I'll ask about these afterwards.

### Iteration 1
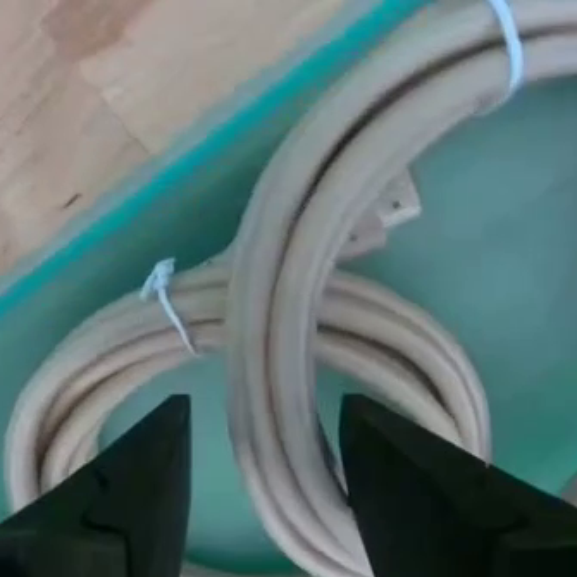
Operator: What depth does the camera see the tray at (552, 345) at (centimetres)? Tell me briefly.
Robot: The estimated depth of the tray at (552, 345) from the camera is 14.3 cm.

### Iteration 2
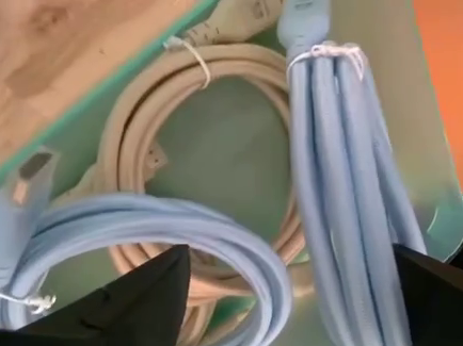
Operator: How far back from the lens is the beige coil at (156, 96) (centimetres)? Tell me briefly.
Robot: The range from the camera to the beige coil at (156, 96) is 13.2 cm.

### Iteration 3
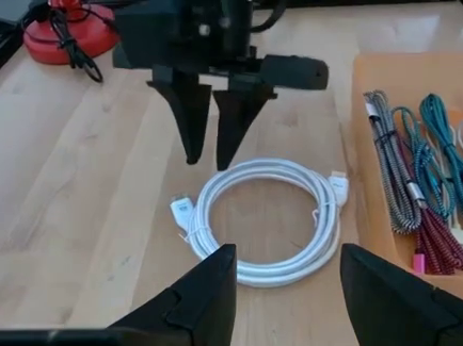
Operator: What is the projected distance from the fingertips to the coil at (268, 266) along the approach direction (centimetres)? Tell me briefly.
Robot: Looking down the gripper's axis, the fingertips are behind the coil at (268, 266) by 14.6 cm.

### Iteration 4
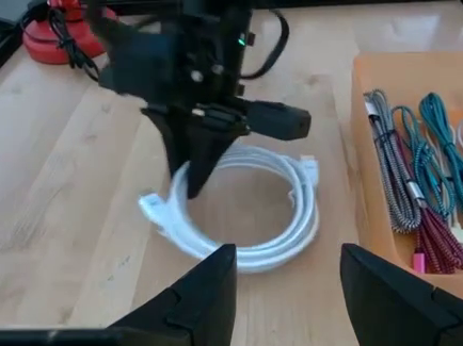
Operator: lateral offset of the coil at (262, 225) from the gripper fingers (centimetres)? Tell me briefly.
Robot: The TCP must translate sideways to align with the coil at (262, 225), by 0.3 cm left.
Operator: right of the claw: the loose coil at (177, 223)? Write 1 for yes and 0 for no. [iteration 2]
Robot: 0
